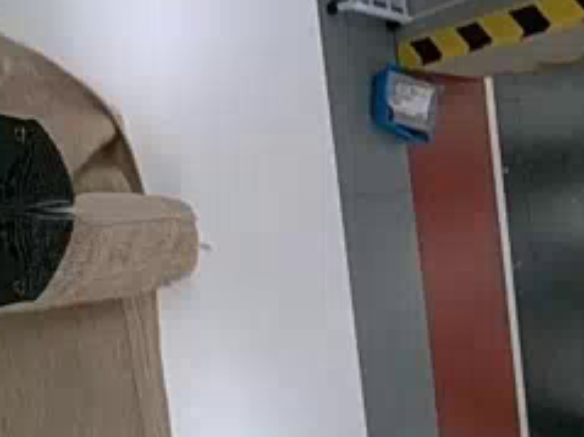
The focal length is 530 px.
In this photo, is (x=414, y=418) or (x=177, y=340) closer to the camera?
(x=177, y=340)

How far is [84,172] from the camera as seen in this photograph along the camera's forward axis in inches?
12.07

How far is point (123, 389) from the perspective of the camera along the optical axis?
316 millimetres

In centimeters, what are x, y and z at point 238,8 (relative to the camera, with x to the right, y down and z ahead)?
(-4.2, -16.2, 40.2)

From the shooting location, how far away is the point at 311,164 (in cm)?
45.6

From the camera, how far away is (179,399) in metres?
0.35

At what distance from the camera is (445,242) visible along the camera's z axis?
238.1cm

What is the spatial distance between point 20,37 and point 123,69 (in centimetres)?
6.5

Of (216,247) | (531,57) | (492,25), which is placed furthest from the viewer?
(531,57)

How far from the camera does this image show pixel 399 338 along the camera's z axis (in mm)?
2059

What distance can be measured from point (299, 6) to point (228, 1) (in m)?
0.08

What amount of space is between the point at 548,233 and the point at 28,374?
356.9 centimetres

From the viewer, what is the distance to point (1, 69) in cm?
27.3

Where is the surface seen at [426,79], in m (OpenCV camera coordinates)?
(0.578, -0.607, 2.342)

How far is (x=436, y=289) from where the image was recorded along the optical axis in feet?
7.53

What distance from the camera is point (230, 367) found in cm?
38.0

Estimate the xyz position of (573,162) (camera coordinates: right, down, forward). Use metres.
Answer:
(1.965, -0.397, 3.866)

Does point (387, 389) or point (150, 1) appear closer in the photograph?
point (150, 1)

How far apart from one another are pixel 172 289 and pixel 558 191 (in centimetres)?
371.7

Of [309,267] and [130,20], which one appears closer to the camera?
[130,20]

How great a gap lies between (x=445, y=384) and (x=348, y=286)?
2.03 m

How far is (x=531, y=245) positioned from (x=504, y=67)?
1.20m

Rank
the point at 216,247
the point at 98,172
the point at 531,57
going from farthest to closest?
the point at 531,57 > the point at 216,247 > the point at 98,172
